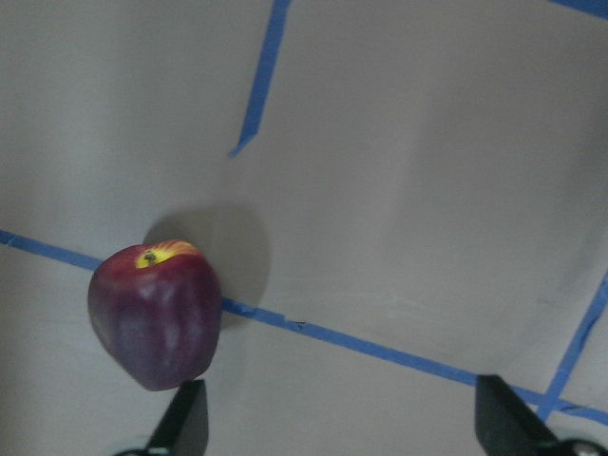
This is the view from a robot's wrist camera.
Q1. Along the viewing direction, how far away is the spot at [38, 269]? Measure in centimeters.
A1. 30.3 centimeters

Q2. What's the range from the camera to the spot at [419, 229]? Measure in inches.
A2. 10.8 inches

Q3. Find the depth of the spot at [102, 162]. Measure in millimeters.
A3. 280 millimeters

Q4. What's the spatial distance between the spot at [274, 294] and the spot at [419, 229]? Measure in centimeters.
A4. 10.4 centimeters

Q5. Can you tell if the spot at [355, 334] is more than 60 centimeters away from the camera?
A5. no

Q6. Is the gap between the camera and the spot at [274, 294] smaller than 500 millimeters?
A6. yes

